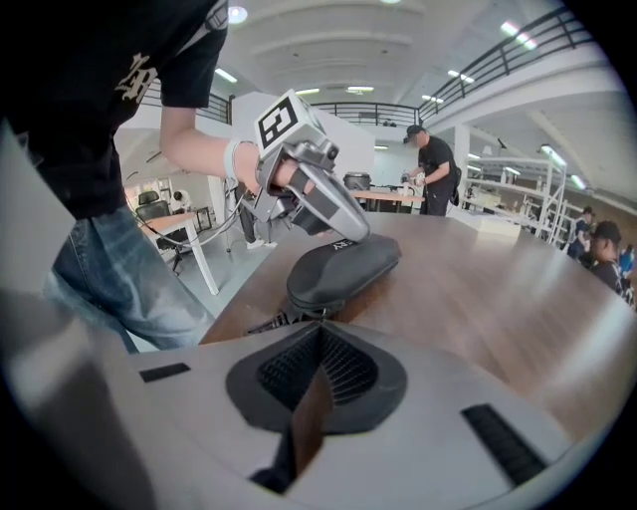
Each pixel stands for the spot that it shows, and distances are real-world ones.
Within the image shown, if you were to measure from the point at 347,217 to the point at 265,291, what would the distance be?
13.8cm

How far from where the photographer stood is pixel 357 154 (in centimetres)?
336.5

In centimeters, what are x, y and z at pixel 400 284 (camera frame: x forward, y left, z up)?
(18.5, -10.7, -4.6)

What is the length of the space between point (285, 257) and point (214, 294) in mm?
1447

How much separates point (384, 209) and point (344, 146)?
2311 millimetres

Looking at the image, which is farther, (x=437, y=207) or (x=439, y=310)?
(x=437, y=207)

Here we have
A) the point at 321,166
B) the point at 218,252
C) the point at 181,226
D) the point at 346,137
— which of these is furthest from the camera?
the point at 346,137

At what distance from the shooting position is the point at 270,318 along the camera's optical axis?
0.147 metres

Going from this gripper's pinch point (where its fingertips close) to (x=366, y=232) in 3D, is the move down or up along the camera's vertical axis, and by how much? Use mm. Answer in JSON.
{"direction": "up", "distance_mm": 72}

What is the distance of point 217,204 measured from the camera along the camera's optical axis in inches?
133.55

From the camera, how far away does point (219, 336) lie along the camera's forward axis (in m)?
0.123

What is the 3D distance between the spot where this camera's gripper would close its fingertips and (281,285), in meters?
0.102

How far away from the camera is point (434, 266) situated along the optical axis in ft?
0.706

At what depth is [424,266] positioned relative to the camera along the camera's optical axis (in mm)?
217

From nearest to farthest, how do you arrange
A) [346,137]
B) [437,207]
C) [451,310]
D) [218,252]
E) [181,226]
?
[451,310] → [181,226] → [437,207] → [218,252] → [346,137]

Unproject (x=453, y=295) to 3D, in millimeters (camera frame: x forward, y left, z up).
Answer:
(153, -171, -59)

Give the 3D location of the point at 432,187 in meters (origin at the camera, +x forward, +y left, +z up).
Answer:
(1.427, -1.284, 0.717)

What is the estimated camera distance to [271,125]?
0.157 meters

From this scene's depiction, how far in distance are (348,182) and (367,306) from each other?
324.3 cm

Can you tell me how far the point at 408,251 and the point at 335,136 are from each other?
405.4cm

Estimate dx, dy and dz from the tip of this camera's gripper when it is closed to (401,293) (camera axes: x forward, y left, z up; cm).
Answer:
(6.4, -10.7, -0.1)

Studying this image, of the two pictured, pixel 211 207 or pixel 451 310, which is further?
pixel 211 207

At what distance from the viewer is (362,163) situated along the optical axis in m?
3.456

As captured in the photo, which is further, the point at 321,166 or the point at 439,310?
the point at 321,166

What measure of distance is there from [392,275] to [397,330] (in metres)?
0.092

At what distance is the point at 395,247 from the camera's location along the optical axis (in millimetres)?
192

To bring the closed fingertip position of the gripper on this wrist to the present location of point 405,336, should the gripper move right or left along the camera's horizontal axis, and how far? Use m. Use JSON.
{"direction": "right", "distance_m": 0.086}
